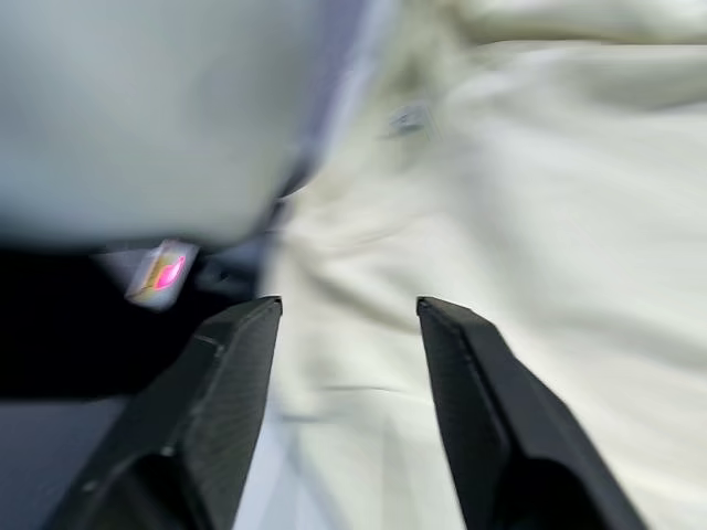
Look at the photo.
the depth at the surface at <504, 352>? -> 6.7 centimetres
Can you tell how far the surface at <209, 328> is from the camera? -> 7.2 centimetres
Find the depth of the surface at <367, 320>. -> 16.6 centimetres
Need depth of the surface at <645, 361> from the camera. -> 13.5 centimetres
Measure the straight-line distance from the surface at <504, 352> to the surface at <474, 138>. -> 15.8 centimetres
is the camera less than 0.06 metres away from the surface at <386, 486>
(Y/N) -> N
